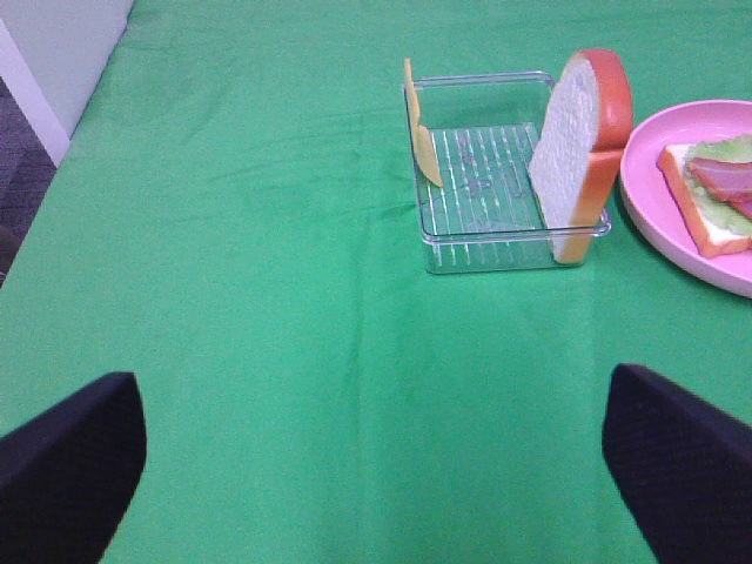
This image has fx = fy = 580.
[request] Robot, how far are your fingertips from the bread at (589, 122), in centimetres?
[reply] Roughly 30.3 centimetres
